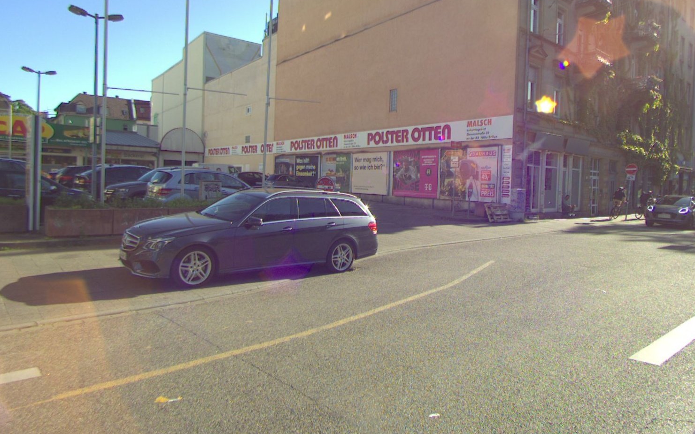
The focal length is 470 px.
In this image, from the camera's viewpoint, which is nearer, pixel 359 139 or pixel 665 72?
pixel 359 139

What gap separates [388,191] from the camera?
27880mm

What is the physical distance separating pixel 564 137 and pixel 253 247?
67.5ft

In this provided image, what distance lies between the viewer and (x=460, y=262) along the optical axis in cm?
984

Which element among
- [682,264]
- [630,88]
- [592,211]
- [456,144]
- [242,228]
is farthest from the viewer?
[630,88]

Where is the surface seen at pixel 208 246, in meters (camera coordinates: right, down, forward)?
(-2.15, 0.44, 7.25)

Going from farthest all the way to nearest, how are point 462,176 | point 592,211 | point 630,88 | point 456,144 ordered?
point 630,88 > point 592,211 > point 462,176 > point 456,144

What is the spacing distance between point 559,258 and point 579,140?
55.1 ft

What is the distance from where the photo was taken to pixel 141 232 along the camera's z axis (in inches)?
278

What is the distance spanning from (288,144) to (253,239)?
31524mm

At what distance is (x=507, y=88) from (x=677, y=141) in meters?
24.4

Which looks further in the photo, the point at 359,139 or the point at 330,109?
the point at 330,109

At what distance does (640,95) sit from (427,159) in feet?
51.5

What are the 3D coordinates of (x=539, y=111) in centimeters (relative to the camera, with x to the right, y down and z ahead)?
(913, -483, 2186)

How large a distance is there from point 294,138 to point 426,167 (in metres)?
15.5

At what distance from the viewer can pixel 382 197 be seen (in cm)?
2852

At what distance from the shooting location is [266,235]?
26.0 ft

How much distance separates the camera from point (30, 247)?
9123mm

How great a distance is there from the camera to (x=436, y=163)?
80.8 feet

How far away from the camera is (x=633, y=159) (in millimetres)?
30069

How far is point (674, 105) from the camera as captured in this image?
115ft

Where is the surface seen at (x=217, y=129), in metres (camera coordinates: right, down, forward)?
(-14.98, -9.77, 53.30)
